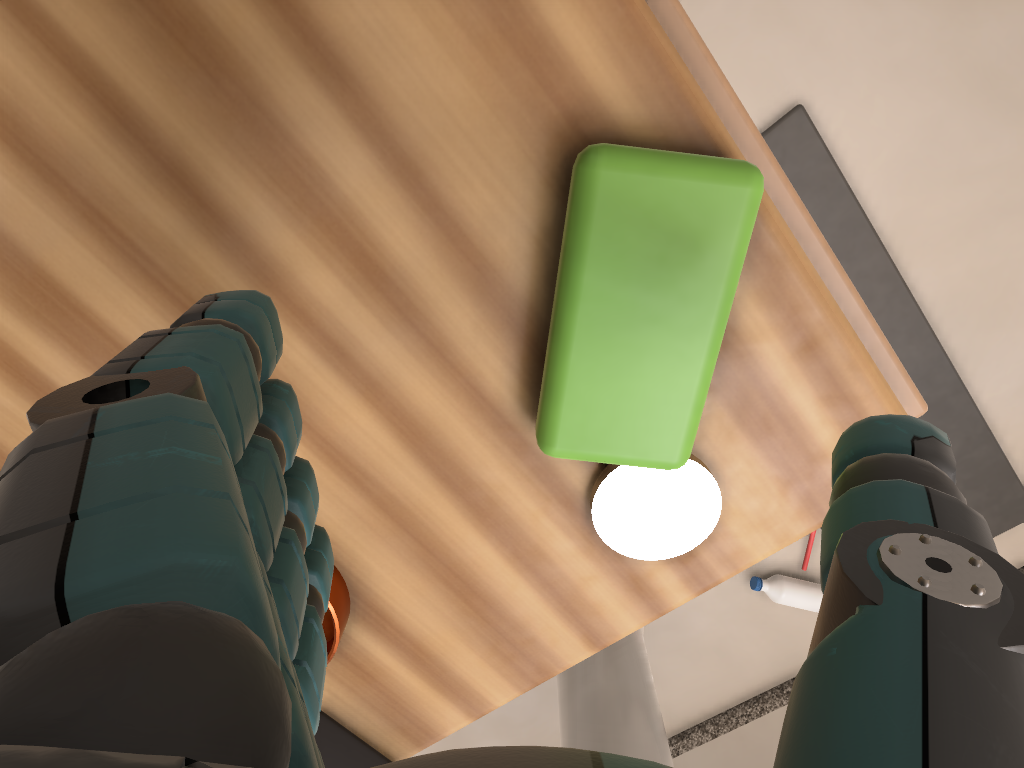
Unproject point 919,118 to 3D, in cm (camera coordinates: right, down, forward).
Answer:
(74.1, -48.3, 100.4)

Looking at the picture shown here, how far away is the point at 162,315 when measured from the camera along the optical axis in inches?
10.43

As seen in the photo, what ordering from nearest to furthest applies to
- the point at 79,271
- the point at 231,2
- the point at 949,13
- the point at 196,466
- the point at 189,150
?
1. the point at 196,466
2. the point at 231,2
3. the point at 189,150
4. the point at 79,271
5. the point at 949,13

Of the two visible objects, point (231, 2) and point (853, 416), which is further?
point (853, 416)

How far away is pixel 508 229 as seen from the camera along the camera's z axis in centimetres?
24.5

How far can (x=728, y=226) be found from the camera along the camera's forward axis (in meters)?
0.21

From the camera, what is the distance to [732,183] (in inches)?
8.23

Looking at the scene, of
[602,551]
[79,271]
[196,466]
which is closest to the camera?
[196,466]

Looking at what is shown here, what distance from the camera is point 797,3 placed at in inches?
36.99

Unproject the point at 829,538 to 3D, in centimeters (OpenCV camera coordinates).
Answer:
(7.2, 3.5, 12.5)

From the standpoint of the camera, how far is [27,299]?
0.865 ft

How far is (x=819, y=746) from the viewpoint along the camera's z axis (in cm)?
7.8

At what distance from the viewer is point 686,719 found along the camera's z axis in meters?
1.65

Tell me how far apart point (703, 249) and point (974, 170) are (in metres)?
1.19

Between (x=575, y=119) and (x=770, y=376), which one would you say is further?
(x=770, y=376)

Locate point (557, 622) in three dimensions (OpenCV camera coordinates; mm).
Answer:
(28, 145, 336)

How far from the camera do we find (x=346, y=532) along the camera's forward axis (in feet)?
1.03

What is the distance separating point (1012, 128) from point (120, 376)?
141.5 cm

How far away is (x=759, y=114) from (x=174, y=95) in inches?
41.25

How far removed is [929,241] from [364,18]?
1.25 meters

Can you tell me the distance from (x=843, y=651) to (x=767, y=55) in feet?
3.77

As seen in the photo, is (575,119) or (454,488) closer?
(575,119)

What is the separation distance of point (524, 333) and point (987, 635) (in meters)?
0.20
